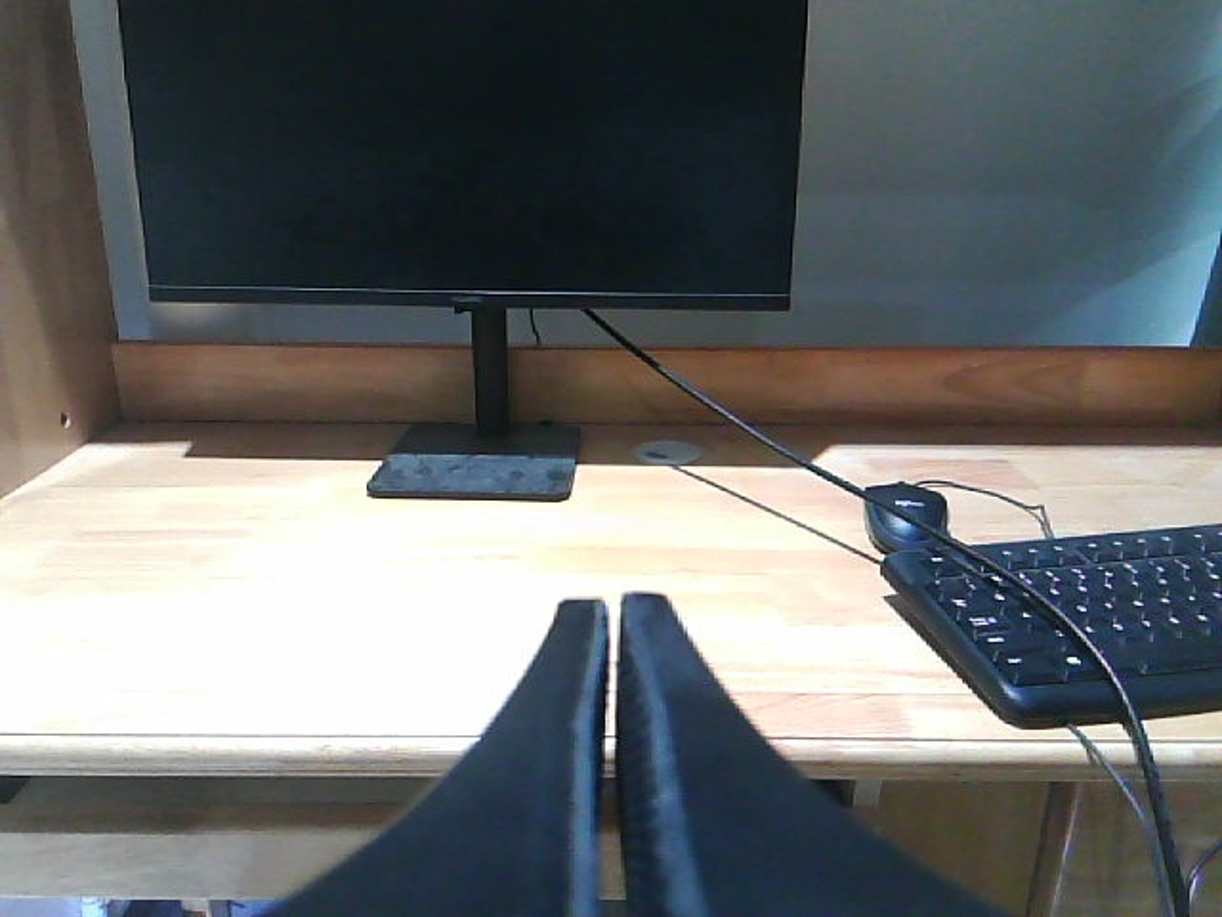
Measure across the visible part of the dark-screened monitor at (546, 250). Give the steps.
Real size ≈ 54.4 cm
Edges: (144, 250), (793, 250)
Size in the image = 793 − 144 = 649 px
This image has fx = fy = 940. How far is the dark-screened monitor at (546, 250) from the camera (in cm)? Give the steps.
Depth = focal length × real size / size in the image = 940 × 54.4 / 649 = 78.8 cm
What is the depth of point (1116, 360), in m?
0.981
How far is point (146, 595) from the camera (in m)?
0.656
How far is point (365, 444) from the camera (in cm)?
96.7
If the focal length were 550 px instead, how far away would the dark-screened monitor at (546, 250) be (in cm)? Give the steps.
Depth = focal length × real size / size in the image = 550 × 54.4 / 649 = 46.1 cm
